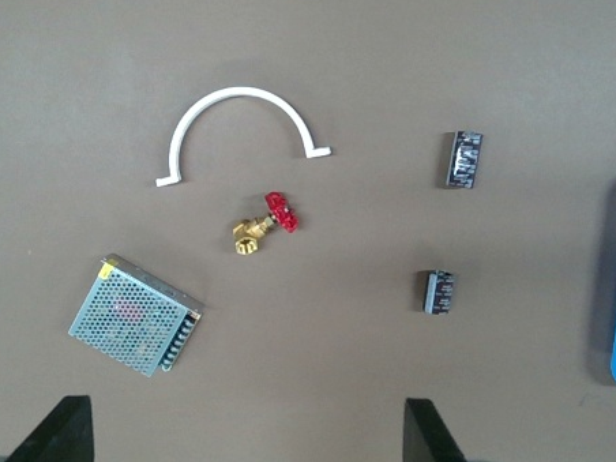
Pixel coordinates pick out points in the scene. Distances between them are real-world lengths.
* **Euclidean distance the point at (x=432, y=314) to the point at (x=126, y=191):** 39.6cm.
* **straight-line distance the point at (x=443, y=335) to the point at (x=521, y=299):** 10.3cm.
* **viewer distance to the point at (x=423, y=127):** 61.2cm.
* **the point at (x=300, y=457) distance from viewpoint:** 67.7cm.
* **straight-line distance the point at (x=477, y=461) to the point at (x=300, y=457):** 22.7cm.
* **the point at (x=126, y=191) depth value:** 61.1cm.
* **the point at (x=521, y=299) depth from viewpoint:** 65.1cm.
